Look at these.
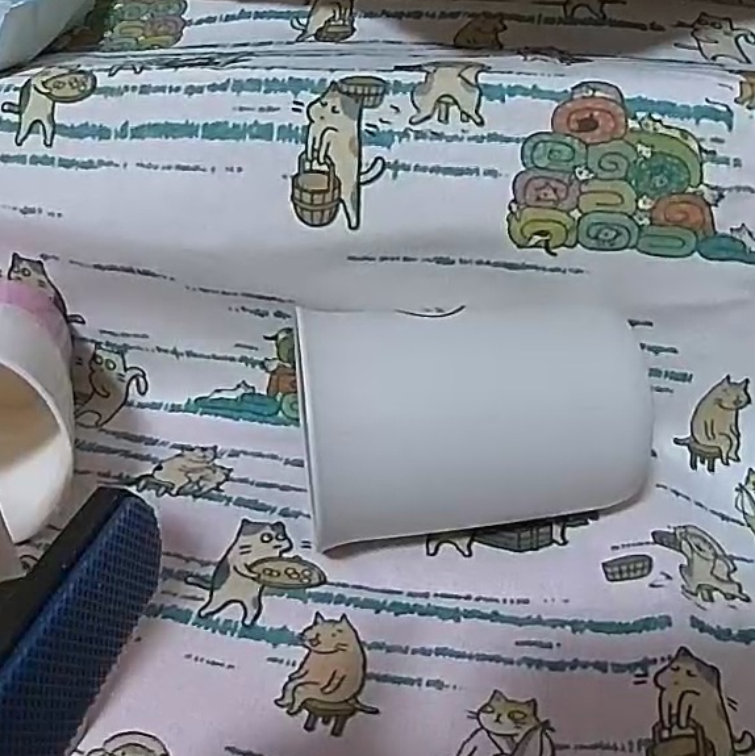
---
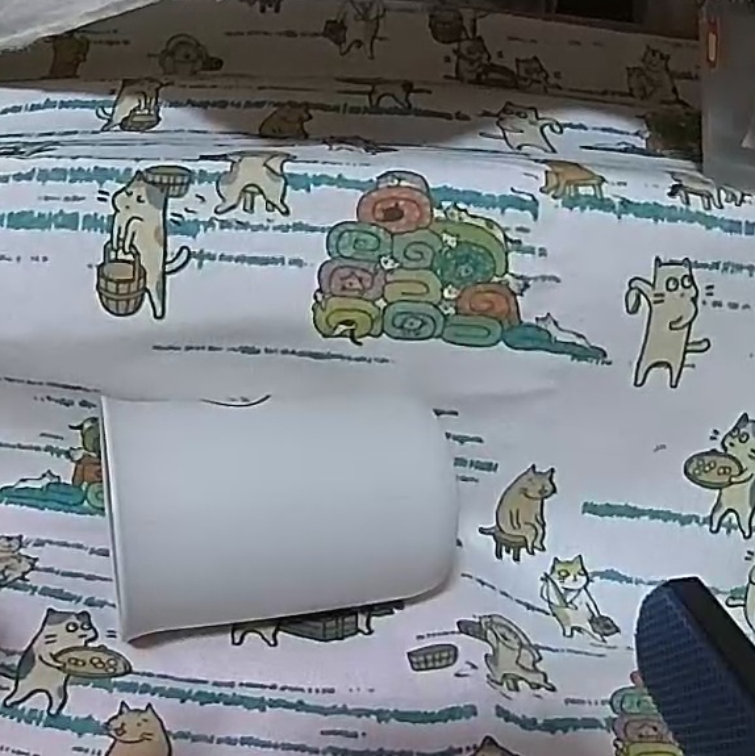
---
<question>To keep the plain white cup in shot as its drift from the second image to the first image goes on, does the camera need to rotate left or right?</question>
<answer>Right.</answer>
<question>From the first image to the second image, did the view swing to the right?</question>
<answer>Yes.</answer>
